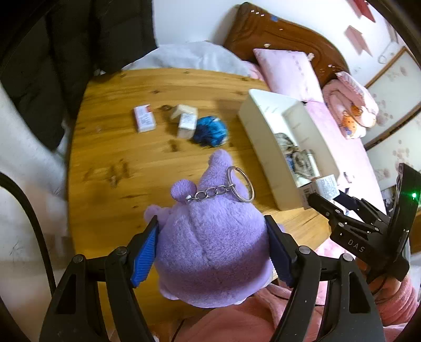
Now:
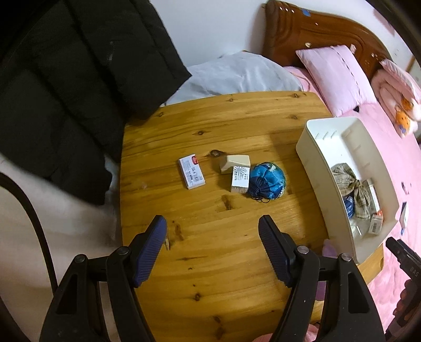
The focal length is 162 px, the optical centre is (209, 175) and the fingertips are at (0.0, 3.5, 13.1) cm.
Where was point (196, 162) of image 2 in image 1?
[149, 110]
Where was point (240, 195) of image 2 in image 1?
[186, 141]
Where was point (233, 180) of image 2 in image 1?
[180, 123]
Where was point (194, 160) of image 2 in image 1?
[148, 108]
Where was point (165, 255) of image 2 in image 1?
[111, 194]
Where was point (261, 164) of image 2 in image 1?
[207, 117]
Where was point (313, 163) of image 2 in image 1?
[253, 123]
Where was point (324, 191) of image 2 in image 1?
[264, 147]
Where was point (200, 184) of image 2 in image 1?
[150, 128]
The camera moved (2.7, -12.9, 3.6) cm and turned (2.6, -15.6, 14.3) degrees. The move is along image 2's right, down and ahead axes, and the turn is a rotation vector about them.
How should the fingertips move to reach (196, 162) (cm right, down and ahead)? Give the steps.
In image 1: (149, 110)
Lens distortion: too large to triangulate
Estimated depth ≈ 33.2 cm
Right of the camera ≈ -2.6 cm
Down from the camera ≈ -2.8 cm
From the fingertips = (right, down, depth) − fingertips = (-2.6, -2.8, 33.2) − (0.0, 3.5, 13.1) = (-2.6, -6.3, 20.1) cm
Would the fingertips close on that exact spot? no
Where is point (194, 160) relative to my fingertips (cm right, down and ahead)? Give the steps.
In image 1: (148, 108)
Lens distortion: too large to triangulate
Estimated depth ≈ 33.5 cm
Right of the camera ≈ -3.0 cm
Down from the camera ≈ -3.3 cm
From the fingertips = (right, down, depth) − fingertips = (-3.0, -3.3, 33.5) − (0.0, 3.5, 13.1) = (-3.0, -6.8, 20.4) cm
Would the fingertips close on that exact spot? no
